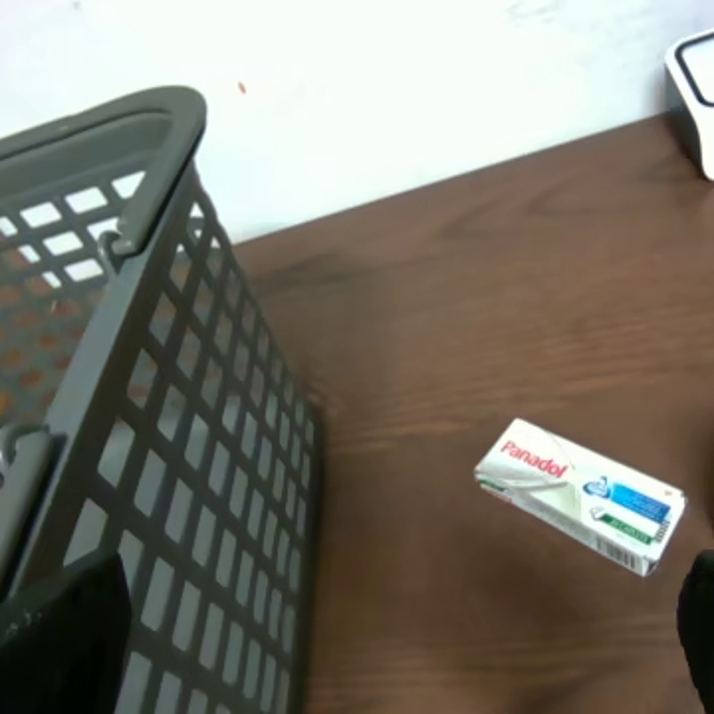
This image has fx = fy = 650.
How wide must the gripper open to fit around the white Panadol box at column 588, row 494? Tell me briefly.
5 centimetres, roughly.
wondering how long the white Panadol box at column 588, row 494 is
Tell me briefly.
It measures roughly 12 centimetres.
Of the white Panadol box at column 588, row 494 and the basket at column 32, row 379, which has the smaller depth? Tell me briefly.
Going with the white Panadol box.
